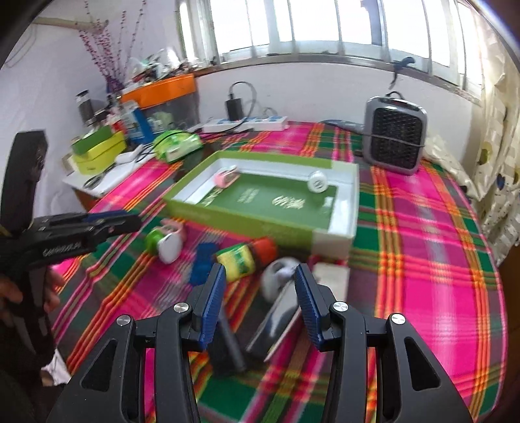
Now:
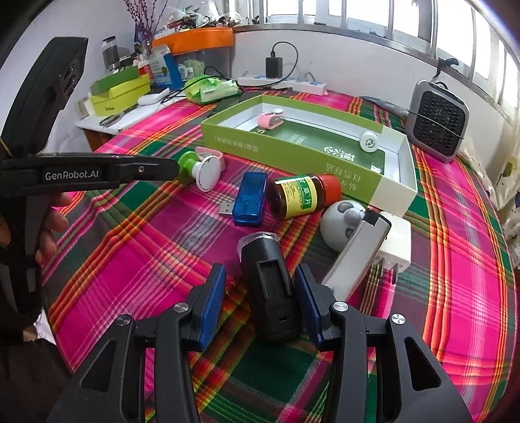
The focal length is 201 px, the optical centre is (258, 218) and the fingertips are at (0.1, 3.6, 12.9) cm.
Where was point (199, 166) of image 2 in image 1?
[160, 245]
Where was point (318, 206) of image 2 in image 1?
[258, 268]
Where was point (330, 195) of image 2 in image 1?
[266, 257]
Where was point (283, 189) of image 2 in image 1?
[222, 262]
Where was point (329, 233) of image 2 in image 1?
[265, 292]
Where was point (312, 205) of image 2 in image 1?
[249, 270]
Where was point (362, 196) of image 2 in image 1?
[303, 247]
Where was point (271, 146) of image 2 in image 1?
[218, 215]
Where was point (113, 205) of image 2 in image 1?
[105, 275]
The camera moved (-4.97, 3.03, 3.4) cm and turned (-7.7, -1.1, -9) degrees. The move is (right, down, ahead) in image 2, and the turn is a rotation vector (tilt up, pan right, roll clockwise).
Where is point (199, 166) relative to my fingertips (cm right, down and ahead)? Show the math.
Match in image 1: (160, 245)
Lens distortion: too large to triangulate
Depth: about 16.3 cm
Right of the camera: about -5.1 cm
Down from the camera: about -4.4 cm
From the fingertips = (right, down, depth) - fingertips = (-5.1, -4.4, 16.3) - (0.1, 3.6, 12.9) = (-5.2, -8.0, 3.4) cm
Between the fingers? no
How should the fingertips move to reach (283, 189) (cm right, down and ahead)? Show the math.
Match in image 1: (222, 262)
Lens distortion: small
Without the rotation = (222, 262) rotated by (7.7, 1.1, 9) degrees = (222, 229)
Shift in x = 222 - 283 = -61 px
Pixels from centre = 222 - 258 = -36 px
Depth = (focal length * move right - pixels from centre * move ahead) / shift = (201 * (-4.97) - (-36) * 3.4) / (-61) = (-998.97 - (-122.4)) / (-61) = -876.57 / (-61) = 14.4 cm
Right of the camera = (x - centre x) * depth / focal length = (283 - 258) * 14.4 / 201 = 1.8 cm
Down from the camera = (y - centre y) * depth / focal length = (189 - 218) * 14.4 / 201 = -2.1 cm
From the fingertips = (right, down, depth) - fingertips = (1.8, -2.1, 14.4) - (0.1, 3.6, 12.9) = (1.7, -5.7, 1.5) cm
Between the fingers? no
